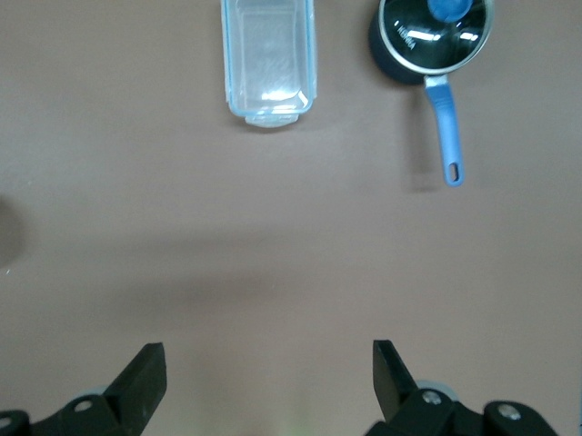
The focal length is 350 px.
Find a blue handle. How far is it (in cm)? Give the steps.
Pixel: (437, 86)
Edge pixels: (435, 76), (458, 185)
Span in pixels = sqrt((458 - 435)^2 + (185 - 76)^2) = 111 px
Real span: about 17.3 cm
Distance from the camera = focal length * real span / span in pixels = 350 * 17.3 / 111 = 54.5 cm
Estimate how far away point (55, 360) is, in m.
0.651
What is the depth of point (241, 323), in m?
0.654
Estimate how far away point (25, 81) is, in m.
0.589
